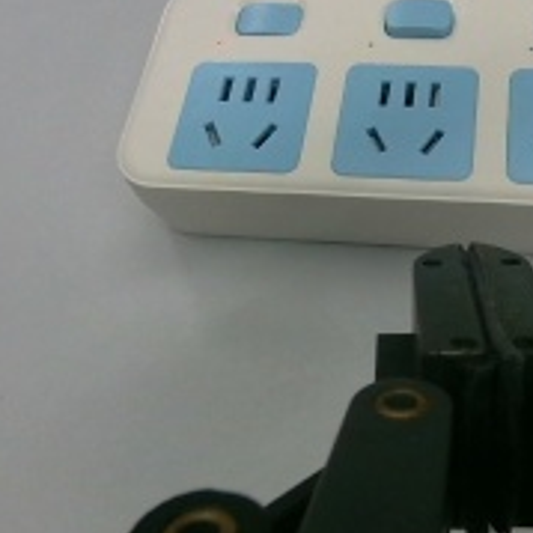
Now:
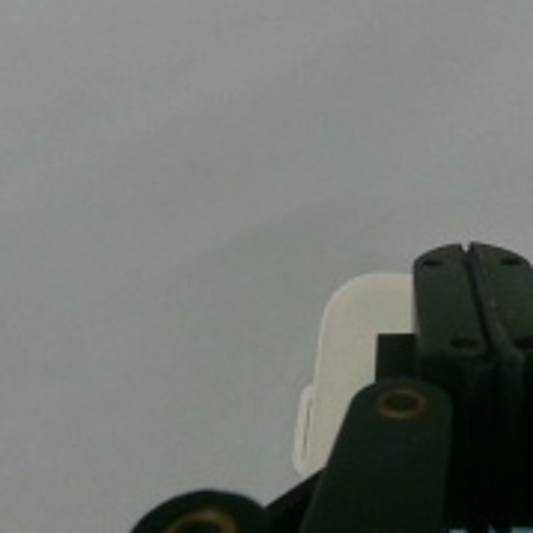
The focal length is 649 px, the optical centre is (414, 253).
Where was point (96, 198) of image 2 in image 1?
[18, 3]
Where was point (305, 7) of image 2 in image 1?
out of view
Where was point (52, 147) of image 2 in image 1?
out of view
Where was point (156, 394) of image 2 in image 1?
[40, 120]
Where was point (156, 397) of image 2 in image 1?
[40, 122]
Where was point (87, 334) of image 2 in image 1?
out of view
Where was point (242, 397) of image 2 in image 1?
[109, 118]
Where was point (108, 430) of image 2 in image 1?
out of view
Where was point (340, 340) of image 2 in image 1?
[176, 16]
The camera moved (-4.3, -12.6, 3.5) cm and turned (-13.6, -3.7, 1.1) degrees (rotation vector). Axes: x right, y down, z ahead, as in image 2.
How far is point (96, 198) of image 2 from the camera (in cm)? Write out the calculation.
Same point in image 1: (18, 3)
Lens distortion: small
Corrected for the turn = (18, 3) rotated by (13.6, 3.7, -1.1) degrees = (21, -172)
Shift in y = -172 - 198 = -370 px
Pixels from centre = -172 - 253 = -425 px
Depth = (focal length * move down - pixels from centre * move ahead) / shift = (649 * (-12.6) - (-425) * 3.5) / (-370) = (-8177.4 - (-1487.5)) / (-370) = -6689.9 / (-370) = 18.1 cm
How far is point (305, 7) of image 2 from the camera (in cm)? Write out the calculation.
Same point in image 1: out of view, so can't triangulate
Depth ≈ 18.1 cm
